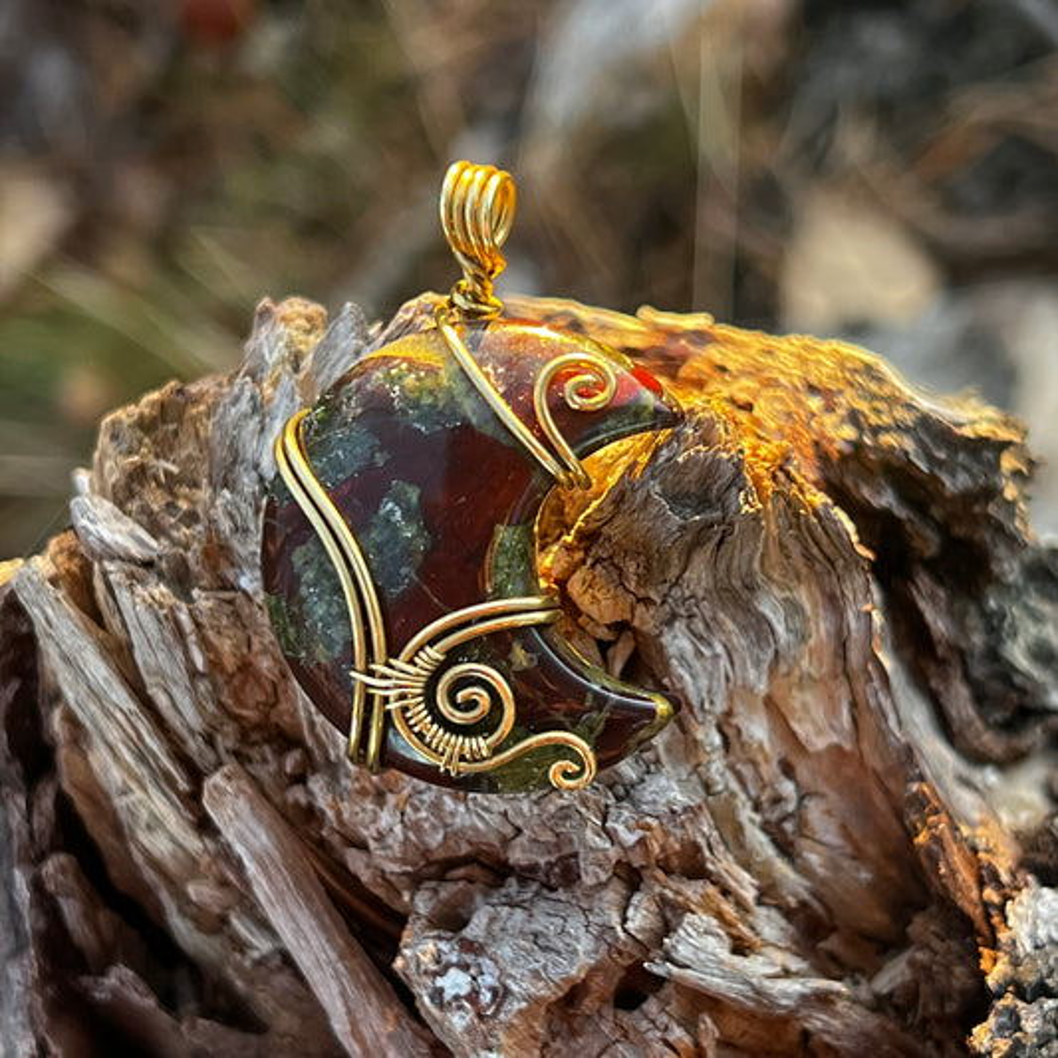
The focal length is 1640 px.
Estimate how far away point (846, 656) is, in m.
0.137
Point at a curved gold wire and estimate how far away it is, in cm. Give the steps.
Location: (348, 580)
Opposite edges: (296, 413), (376, 767)
Span in the image = √((376 − 296)² + (767 − 413)²) = 363 px
Actual span ≈ 3.0 cm
Depth = focal length × actual span ÷ span in the image = 1640 × 3.0 ÷ 363 = 13.6 cm
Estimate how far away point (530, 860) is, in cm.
13.8
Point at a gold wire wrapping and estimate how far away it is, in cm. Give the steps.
Location: (425, 650)
Opposite edges: (437, 763), (491, 167)
Span in the image = √((491 − 437)² + (763 − 167)²) = 598 px
Actual span ≈ 4.9 cm
Depth = focal length × actual span ÷ span in the image = 1640 × 4.9 ÷ 598 = 13.4 cm
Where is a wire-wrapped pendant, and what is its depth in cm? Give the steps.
Location: (453, 538)
Opposite edges: (447, 783), (465, 163)
Span in the image = √((465 − 447)² + (783 − 163)²) = 620 px
Actual span ≈ 5.1 cm
Depth = focal length × actual span ÷ span in the image = 1640 × 5.1 ÷ 620 = 13.5 cm
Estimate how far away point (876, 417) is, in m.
0.144
